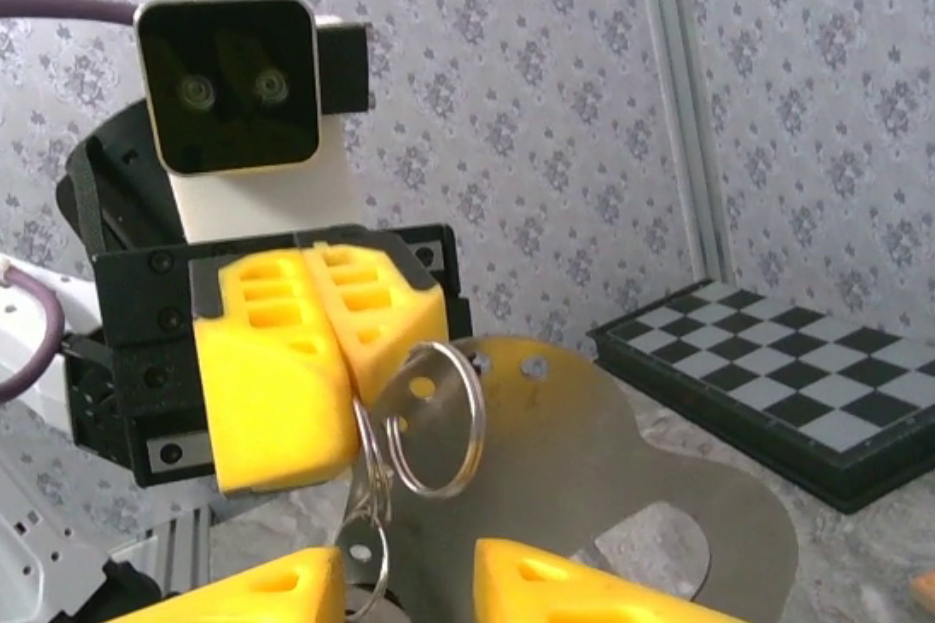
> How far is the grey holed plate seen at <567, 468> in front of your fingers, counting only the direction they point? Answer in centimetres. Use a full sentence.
Counting only the direction the gripper points, the grey holed plate seen at <567, 468> is ahead of the jaw tips by 1.2 cm.
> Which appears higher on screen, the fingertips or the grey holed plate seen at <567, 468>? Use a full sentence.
In the picture, the grey holed plate seen at <567, 468> appears higher than the fingertips.
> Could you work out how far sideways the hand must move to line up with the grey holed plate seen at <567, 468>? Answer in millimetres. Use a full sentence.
The side offset from the fingertips to the grey holed plate seen at <567, 468> works out to 24 mm to the right.
